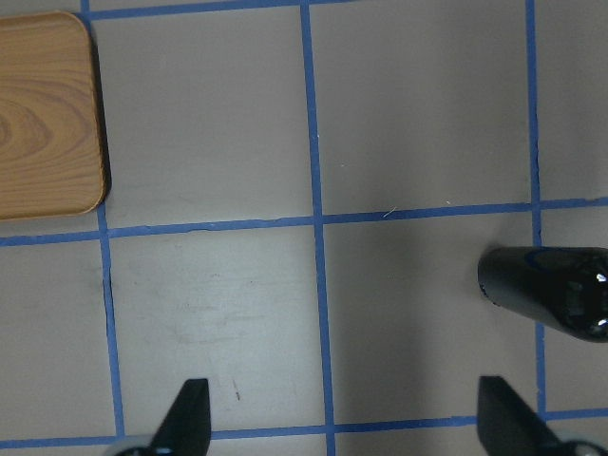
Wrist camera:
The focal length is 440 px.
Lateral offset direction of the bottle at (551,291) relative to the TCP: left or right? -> Right
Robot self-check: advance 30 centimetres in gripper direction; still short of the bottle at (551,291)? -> No
